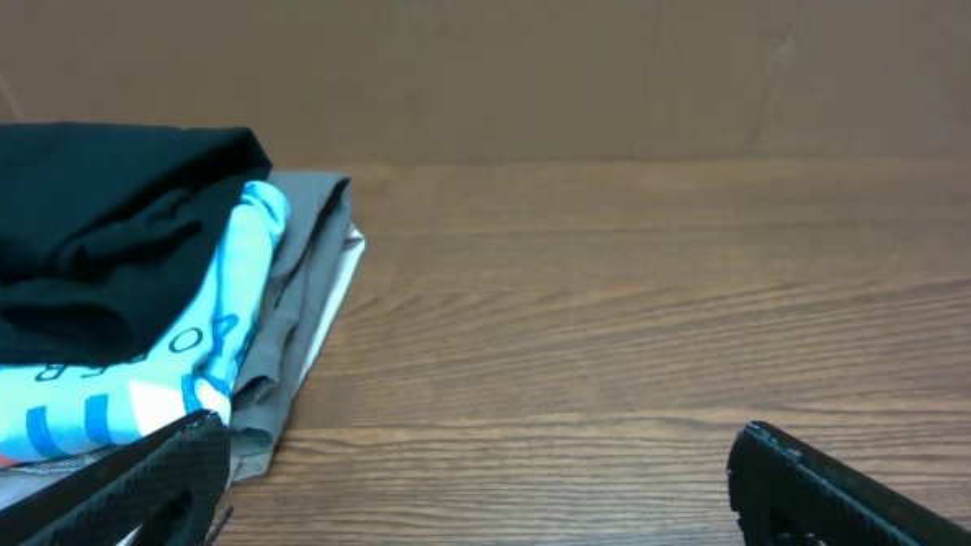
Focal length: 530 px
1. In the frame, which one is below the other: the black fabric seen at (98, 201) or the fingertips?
the fingertips
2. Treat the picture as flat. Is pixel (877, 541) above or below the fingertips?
below
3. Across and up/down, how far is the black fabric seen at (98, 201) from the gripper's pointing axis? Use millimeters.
left: 197, down: 23
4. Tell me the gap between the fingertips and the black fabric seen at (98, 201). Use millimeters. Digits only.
270
